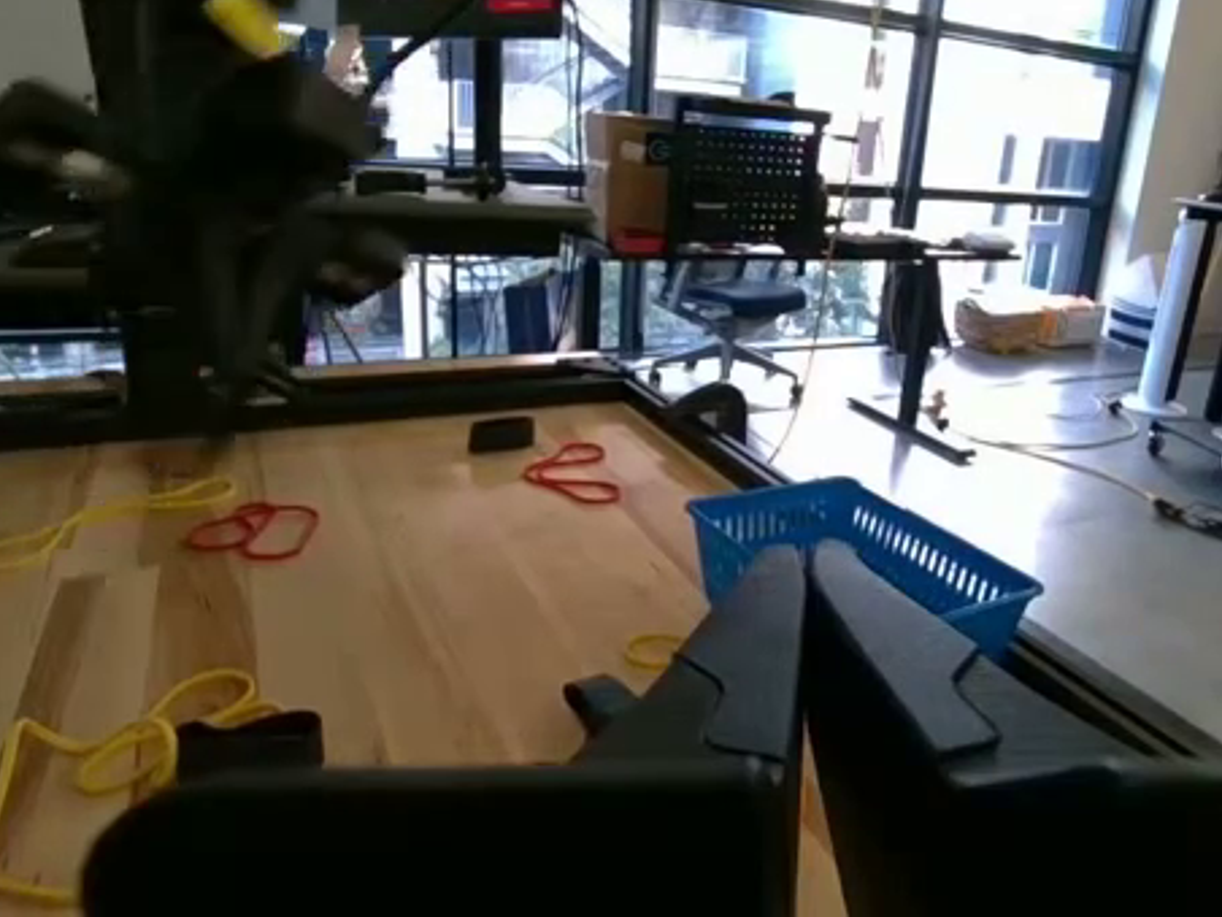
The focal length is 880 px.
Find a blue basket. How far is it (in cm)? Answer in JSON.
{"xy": [785, 509], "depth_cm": 49.6}
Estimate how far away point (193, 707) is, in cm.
36.5
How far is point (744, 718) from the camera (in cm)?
6.3
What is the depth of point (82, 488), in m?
0.559
